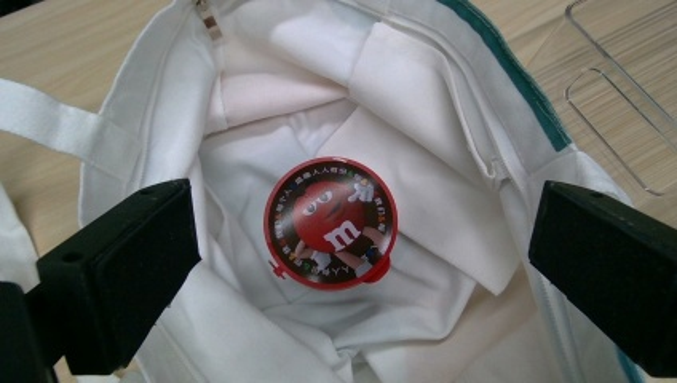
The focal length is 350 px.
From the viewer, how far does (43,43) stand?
0.975 ft

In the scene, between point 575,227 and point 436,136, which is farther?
point 436,136

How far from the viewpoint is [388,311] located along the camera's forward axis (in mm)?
201

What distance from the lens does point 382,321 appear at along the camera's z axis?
192 millimetres

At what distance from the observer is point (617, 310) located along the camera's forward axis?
70mm

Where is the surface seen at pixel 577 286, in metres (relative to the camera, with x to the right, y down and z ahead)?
(0.055, 0.022, 0.080)

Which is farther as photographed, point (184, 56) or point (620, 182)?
point (620, 182)

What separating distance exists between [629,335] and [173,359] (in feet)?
0.571

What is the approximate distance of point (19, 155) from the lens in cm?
26.6

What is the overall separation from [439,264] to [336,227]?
92mm

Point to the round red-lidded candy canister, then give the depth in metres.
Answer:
(331, 222), 0.162 metres

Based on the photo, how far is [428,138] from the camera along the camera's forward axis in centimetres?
22.4

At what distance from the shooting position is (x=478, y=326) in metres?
0.202

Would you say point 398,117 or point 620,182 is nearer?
point 398,117

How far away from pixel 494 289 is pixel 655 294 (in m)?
0.134

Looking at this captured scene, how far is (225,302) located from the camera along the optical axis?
0.174 meters

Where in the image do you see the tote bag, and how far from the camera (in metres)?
(415,102), 0.223 metres

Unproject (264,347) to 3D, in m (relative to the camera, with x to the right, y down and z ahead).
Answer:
(-0.035, 0.073, 0.163)

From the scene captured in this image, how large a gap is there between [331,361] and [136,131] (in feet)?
0.520
